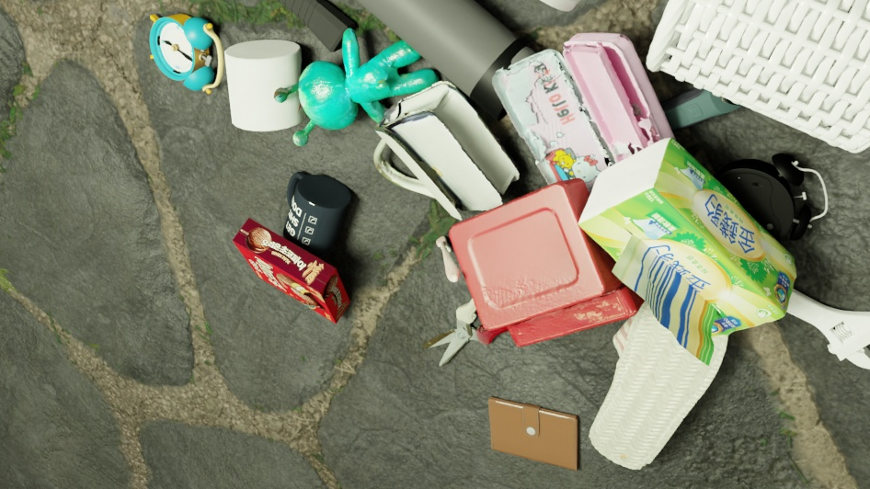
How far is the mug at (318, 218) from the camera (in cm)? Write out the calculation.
Endpoints: (326, 175), (299, 244)
Real size: about 9.8 cm
Size in the image = sqrt((326 - 299)^2 + (244 - 175)^2) = 74 px
Focal length: about 840 px
Distance = focal length * real size / size in the image = 840 * 9.8 / 74 = 111.2 cm
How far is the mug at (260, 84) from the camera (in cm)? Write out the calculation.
Endpoints: (264, 39), (264, 132)
Real size: about 11.5 cm
Size in the image = 132 - 39 = 93 px
Distance = focal length * real size / size in the image = 840 * 11.5 / 93 = 103.9 cm
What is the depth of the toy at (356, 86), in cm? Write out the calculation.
Endpoints: (292, 140), (416, 51)
Real size: about 17.9 cm
Size in the image = sqrt((416 - 292)^2 + (140 - 51)^2) = 153 px
Distance = focal length * real size / size in the image = 840 * 17.9 / 153 = 98.3 cm
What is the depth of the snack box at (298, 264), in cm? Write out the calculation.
Endpoints: (235, 235), (349, 305)
Real size: about 17.6 cm
Size in the image = sqrt((349 - 235)^2 + (305 - 235)^2) = 134 px
Distance = focal length * real size / size in the image = 840 * 17.6 / 134 = 110.3 cm
